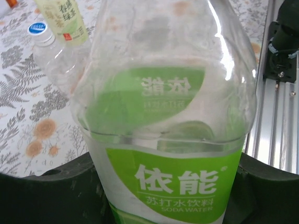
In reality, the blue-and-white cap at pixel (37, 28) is 28 mm wide.
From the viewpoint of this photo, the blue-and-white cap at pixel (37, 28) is 305 mm away.
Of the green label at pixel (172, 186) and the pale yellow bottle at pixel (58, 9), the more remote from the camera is the pale yellow bottle.
